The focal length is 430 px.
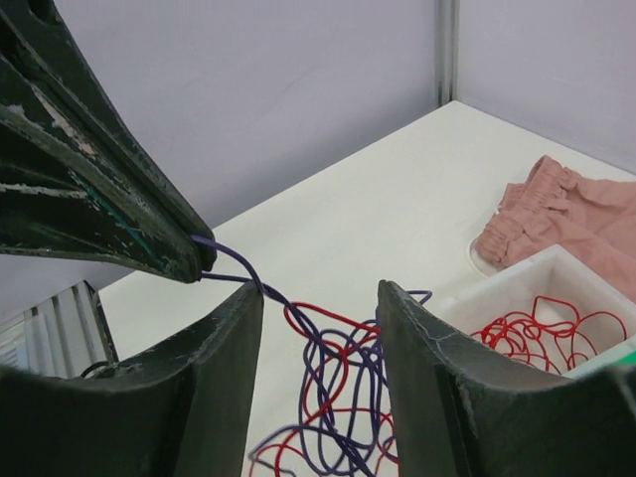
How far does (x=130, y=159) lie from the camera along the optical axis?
4.61 inches

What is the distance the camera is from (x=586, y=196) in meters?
0.529

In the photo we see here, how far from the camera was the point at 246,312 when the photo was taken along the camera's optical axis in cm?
11.2

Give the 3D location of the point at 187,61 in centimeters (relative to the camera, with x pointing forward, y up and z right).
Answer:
(57.0, 23.5, -17.3)

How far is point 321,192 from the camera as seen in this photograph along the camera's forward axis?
0.683 meters

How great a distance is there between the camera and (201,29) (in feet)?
1.835

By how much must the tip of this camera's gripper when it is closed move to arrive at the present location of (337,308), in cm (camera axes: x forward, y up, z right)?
(37.2, -6.8, 2.3)

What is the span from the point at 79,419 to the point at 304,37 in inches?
26.67

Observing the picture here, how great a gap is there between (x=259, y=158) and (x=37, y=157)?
60.0 cm

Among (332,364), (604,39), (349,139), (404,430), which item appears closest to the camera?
(404,430)

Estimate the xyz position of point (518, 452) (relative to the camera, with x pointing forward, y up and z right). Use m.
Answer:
(0.047, -0.024, 0.022)

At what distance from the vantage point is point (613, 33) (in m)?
0.546

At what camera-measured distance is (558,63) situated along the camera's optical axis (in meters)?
0.626

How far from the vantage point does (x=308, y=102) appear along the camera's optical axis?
0.701 metres

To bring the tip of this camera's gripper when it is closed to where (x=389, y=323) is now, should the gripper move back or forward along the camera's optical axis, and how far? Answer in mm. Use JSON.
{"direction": "back", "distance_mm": 33}

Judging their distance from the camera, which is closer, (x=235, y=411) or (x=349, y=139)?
(x=235, y=411)

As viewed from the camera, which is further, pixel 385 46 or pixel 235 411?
pixel 385 46

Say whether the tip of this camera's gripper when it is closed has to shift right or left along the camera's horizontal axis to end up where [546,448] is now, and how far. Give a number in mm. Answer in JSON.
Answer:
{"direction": "right", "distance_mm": 22}

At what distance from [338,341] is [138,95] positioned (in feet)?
1.323

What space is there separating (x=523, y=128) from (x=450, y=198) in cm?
23.7

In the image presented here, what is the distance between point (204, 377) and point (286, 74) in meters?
0.645

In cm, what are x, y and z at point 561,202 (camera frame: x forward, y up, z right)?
(51.7, 4.4, 29.7)

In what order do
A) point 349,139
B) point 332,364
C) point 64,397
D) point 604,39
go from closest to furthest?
point 64,397 < point 332,364 < point 604,39 < point 349,139

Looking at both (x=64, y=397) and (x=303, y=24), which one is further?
(x=303, y=24)

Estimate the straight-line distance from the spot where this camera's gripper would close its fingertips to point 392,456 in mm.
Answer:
310

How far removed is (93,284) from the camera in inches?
25.71

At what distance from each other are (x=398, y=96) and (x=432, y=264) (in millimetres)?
394
